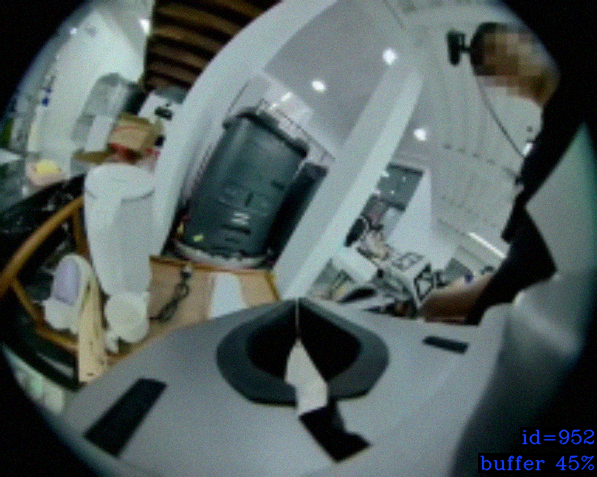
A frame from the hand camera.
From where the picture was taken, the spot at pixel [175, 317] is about 9.2 inches away.
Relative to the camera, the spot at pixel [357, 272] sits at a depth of 31.5 inches.
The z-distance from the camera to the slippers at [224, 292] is 13.7 inches.
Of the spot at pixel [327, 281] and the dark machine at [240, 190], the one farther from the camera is the spot at pixel [327, 281].
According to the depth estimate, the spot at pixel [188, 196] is 45.5 inches from the camera.
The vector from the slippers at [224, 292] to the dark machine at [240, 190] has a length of 23.8 inches.
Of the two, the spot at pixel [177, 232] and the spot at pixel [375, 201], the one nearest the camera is the spot at pixel [177, 232].
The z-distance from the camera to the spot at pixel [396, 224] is 188.9 inches.
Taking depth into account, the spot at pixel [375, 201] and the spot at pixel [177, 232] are 270.3 inches apart.
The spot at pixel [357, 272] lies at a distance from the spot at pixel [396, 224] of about 210.0 inches.
